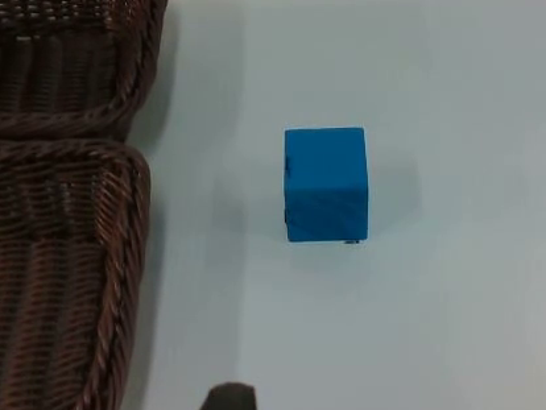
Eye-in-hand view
object width the blue cube - 48 millimeters
the blue cube major axis length - 67 millimeters
the blue cube depth value - 452 millimeters
depth reading for the white table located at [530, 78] - 569 millimeters
